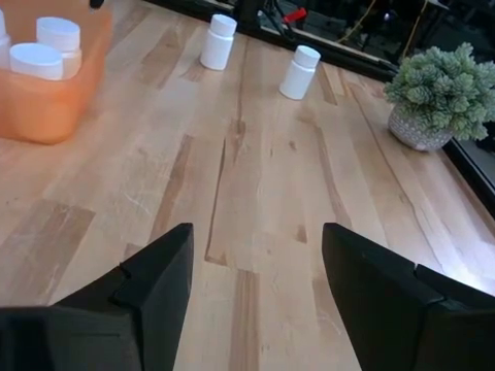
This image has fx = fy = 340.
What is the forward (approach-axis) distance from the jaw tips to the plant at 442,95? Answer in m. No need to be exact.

0.36 metres in the pointing direction.

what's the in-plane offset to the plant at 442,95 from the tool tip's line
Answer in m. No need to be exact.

About 0.27 metres right and 0.01 metres up.

